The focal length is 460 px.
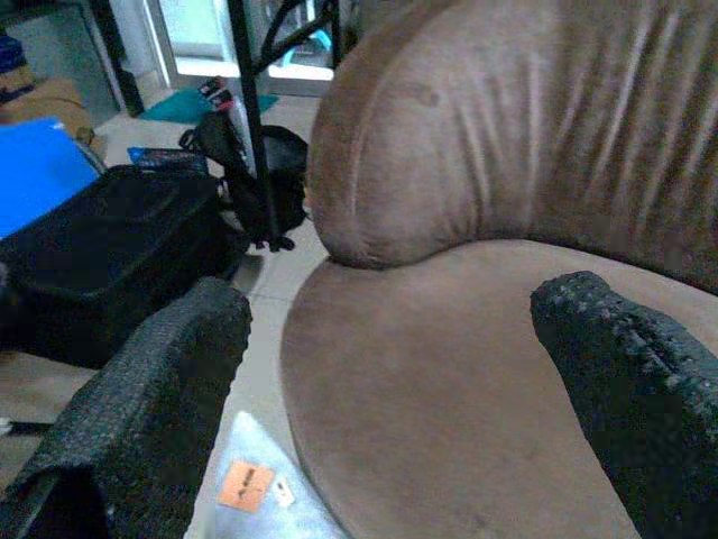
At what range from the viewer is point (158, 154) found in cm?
122.9

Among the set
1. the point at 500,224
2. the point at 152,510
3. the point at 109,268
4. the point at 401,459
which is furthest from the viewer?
the point at 109,268

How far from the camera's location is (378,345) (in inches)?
20.98

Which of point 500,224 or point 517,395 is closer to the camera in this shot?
point 517,395

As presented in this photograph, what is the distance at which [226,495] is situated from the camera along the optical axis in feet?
1.525

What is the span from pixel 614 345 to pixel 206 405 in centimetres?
7.0

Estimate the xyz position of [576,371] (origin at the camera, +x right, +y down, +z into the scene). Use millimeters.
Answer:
(43, 21, 90)

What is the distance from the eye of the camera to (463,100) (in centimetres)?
59.4

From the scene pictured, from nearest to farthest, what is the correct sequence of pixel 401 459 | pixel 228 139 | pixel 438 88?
pixel 401 459 < pixel 438 88 < pixel 228 139

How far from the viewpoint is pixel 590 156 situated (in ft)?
2.047

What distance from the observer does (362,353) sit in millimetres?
528

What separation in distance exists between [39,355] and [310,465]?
2.967ft

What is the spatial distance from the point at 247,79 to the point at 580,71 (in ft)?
2.275

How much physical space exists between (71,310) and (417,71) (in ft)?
2.567

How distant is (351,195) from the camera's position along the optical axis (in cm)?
58.1

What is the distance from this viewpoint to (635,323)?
74mm

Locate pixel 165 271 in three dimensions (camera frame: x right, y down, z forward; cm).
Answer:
(-42.1, 1.6, 98.5)

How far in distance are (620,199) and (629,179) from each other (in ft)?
0.096

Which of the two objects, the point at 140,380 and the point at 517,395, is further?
the point at 517,395

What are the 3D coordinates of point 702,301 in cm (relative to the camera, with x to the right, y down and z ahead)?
(45.7, 5.0, 60.6)

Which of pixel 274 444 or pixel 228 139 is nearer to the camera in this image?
pixel 274 444

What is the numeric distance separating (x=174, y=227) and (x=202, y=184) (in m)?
0.186

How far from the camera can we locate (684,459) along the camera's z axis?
62 mm
